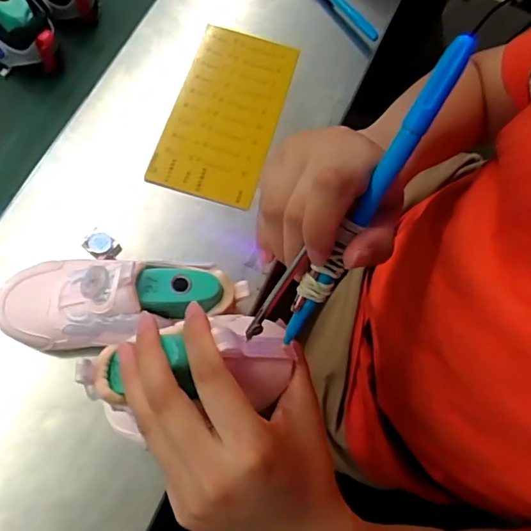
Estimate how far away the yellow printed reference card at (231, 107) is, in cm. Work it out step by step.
Opposite edges: (248, 34), (196, 197)
True size across the line of sight ≈ 17.1 cm
Size in the image = √((248 − 196)² + (197 − 34)²) = 171 px
Focal length ≈ 500 px
Distance from the camera = focal length × true size ÷ size in the image = 500 × 17.1 ÷ 171 = 50.0 cm
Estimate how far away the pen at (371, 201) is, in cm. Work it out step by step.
Opposite edges: (473, 35), (283, 338)
True size across the line of sight ≈ 16.6 cm
Size in the image = √((473 − 283)² + (338 − 35)²) = 358 px
Distance from the camera = focal length × true size ÷ size in the image = 500 × 16.6 ÷ 358 = 23.2 cm
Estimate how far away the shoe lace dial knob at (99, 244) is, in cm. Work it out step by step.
Opposite edges: (88, 235), (115, 258)
True size across the line of sight ≈ 3.2 cm
Size in the image = √((115 − 88)² + (258 − 235)²) = 35 px
Distance from the camera = focal length × true size ÷ size in the image = 500 × 3.2 ÷ 35 = 45.7 cm
